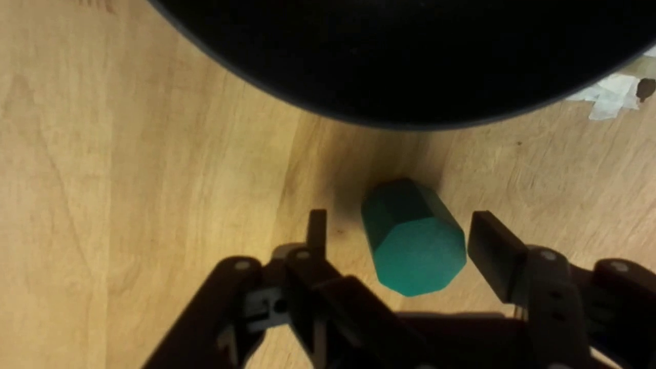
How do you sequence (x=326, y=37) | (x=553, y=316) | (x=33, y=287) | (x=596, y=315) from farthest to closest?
(x=33, y=287)
(x=326, y=37)
(x=596, y=315)
(x=553, y=316)

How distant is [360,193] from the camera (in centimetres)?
17.9

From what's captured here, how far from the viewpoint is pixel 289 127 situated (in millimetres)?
165

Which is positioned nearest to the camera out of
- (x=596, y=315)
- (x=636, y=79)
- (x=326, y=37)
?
(x=596, y=315)

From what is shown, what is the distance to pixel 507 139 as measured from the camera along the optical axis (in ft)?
0.56

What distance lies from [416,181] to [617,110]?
93 millimetres

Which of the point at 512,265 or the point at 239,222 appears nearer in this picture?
the point at 512,265

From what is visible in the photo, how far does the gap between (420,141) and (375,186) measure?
0.096 ft

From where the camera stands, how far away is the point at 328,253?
19.3 cm

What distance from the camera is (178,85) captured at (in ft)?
0.51

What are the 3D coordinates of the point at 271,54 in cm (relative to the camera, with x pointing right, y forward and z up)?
(-1.7, 11.1, 3.9)

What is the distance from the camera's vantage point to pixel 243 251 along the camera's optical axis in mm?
189

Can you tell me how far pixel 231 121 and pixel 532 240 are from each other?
16.1cm

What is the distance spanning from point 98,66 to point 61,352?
0.537 ft

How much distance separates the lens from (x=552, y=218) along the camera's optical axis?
0.623 feet

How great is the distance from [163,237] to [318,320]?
0.373ft

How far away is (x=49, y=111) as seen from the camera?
15.8 centimetres

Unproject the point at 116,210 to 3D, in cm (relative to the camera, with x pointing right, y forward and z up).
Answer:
(-10.1, 17.7, -1.1)

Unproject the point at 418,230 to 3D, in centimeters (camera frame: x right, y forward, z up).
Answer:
(3.4, 14.5, -1.7)

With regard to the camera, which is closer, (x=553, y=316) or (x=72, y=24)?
(x=553, y=316)

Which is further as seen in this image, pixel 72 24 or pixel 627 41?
pixel 72 24

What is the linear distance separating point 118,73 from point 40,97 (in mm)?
35

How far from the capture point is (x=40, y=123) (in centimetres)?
15.9
